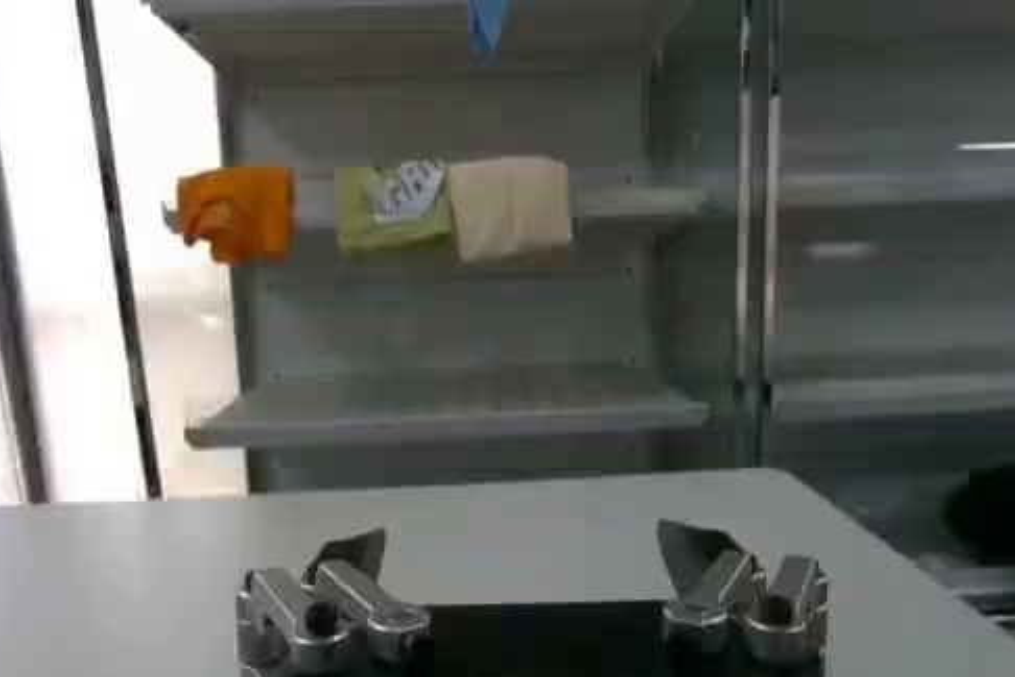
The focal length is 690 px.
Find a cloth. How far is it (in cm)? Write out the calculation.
Position in the image: (234, 201)
Edge pixels: (178, 215), (293, 215)
Span in the image = 293 - 178 = 115 px
Real span ≈ 19.0 cm
Depth = focal length · real span / span in the image = 690 · 19.0 / 115 = 114.0 cm
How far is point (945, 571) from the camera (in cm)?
130.8
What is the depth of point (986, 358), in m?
1.480
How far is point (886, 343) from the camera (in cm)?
155.5
